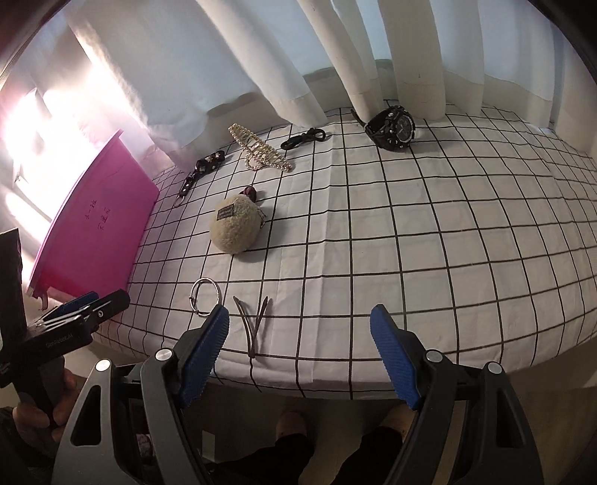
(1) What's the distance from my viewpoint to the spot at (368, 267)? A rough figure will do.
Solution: around 21 cm
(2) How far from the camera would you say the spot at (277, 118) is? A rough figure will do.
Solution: around 39 cm
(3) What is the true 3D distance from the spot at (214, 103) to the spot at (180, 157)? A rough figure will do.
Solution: around 13 cm
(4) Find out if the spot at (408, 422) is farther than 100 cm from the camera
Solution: no
